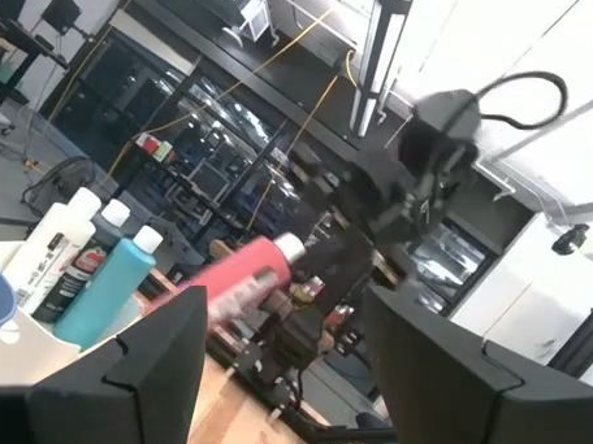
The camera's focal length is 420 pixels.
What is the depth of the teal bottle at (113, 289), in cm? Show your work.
True size ~ 4.7 cm
Edges: (95, 275), (128, 301)
Size in pixels = sqrt((128 - 95)**2 + (301 - 275)**2) = 42 px
Distance from the camera = focal length * true size / size in pixels = 420 * 4.7 / 42 = 47.0 cm
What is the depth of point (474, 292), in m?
4.282
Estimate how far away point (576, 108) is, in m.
3.070
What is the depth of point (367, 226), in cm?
42.9
